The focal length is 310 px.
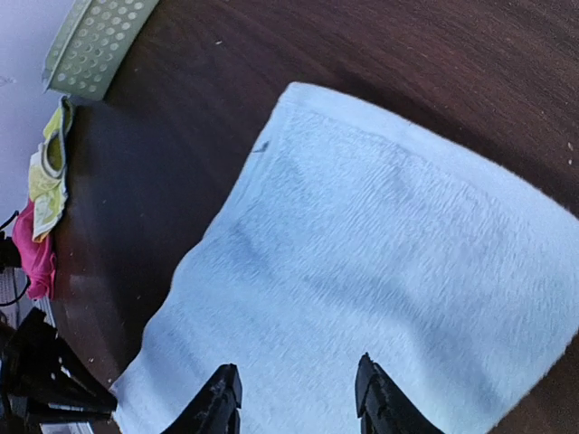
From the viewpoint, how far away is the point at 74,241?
331 mm

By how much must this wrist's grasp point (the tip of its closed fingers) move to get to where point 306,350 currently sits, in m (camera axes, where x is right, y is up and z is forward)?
(0.005, -0.014, 0.054)

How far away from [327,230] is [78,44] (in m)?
0.357

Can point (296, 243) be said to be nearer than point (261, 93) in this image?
Yes

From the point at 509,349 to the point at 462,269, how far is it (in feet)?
0.137

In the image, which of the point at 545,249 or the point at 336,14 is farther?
the point at 336,14

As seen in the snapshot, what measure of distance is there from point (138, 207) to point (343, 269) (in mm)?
190

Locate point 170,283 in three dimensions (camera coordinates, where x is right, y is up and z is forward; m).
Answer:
(-0.090, -0.050, 0.208)

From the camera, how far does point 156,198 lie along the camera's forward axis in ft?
0.752

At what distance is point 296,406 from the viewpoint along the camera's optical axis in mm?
144

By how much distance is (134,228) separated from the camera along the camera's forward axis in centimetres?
24.4

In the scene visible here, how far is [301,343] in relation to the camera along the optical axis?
0.484 ft

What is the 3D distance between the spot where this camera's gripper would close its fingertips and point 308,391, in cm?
6.3

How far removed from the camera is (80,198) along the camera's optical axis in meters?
0.332

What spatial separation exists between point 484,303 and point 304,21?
0.621 feet

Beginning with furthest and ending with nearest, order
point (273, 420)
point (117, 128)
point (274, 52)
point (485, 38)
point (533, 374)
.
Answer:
point (117, 128), point (274, 52), point (273, 420), point (485, 38), point (533, 374)

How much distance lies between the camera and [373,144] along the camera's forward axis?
0.139 metres

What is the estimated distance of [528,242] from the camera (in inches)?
3.89

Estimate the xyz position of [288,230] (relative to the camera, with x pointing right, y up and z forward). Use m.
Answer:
(-0.003, -0.008, 0.160)

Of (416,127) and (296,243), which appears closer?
(416,127)

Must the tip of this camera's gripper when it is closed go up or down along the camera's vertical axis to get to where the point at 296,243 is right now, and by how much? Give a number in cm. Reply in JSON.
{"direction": "up", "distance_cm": 4.0}

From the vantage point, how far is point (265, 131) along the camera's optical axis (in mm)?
174

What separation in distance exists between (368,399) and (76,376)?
252mm

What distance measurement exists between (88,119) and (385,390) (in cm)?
47.0

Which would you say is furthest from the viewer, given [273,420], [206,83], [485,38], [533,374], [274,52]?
[206,83]

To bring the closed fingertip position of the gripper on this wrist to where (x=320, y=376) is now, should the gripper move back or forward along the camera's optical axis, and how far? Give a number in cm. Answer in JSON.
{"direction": "forward", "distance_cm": 4.8}

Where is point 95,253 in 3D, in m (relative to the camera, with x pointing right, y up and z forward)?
(-0.219, -0.042, 0.288)
